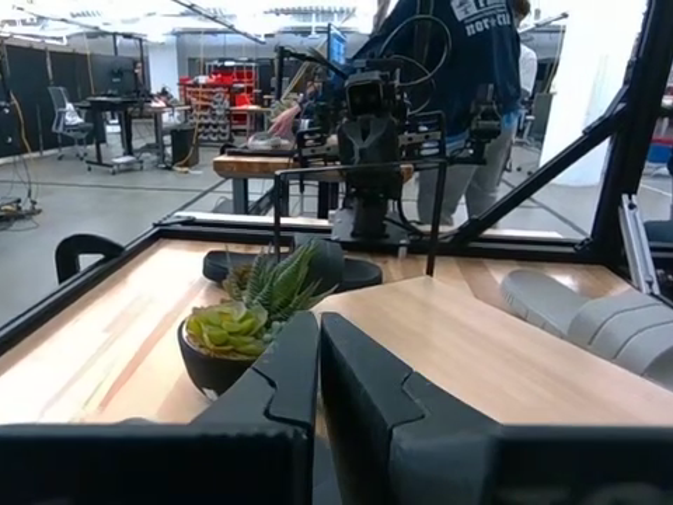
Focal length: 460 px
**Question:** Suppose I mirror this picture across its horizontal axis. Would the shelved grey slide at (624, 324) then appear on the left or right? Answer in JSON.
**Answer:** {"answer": "right"}

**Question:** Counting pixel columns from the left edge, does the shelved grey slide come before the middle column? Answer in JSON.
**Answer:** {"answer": "no"}

